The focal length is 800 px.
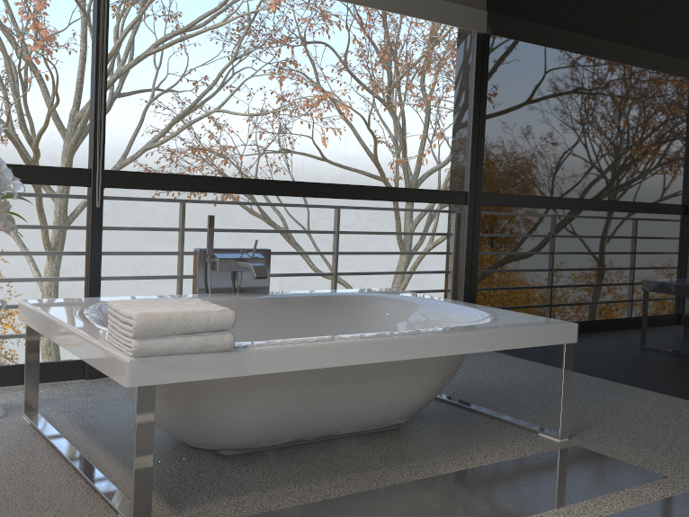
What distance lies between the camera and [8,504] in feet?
8.16

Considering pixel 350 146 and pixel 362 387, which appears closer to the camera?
pixel 362 387

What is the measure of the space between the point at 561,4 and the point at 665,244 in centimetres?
166

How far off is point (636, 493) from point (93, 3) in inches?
257

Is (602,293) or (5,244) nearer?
(602,293)

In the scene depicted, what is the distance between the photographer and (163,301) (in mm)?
2557

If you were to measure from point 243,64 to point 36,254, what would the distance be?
2.40 meters

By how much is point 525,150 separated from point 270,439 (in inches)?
116

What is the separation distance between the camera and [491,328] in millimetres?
3128

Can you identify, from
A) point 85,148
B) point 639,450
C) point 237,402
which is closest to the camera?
point 237,402

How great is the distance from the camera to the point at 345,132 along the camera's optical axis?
21.9 feet

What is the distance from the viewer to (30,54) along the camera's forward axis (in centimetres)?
1484

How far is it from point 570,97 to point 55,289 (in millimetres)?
13710

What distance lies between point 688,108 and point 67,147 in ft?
46.0

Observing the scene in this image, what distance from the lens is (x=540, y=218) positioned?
16.7 ft

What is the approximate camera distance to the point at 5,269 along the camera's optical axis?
5.29m

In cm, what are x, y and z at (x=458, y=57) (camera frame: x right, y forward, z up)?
(146, 1012, 258)

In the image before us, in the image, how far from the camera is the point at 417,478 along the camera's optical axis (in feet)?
9.39

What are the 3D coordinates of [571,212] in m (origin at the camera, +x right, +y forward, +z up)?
(1.39, 4.87, 0.28)

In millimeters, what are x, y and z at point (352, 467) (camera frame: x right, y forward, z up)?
(29, 2961, -769)

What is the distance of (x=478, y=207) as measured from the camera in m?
5.53

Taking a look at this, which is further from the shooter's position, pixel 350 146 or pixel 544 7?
pixel 350 146

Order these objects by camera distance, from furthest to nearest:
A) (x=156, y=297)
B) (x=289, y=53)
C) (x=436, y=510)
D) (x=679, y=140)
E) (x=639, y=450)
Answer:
(x=289, y=53) → (x=679, y=140) → (x=156, y=297) → (x=639, y=450) → (x=436, y=510)
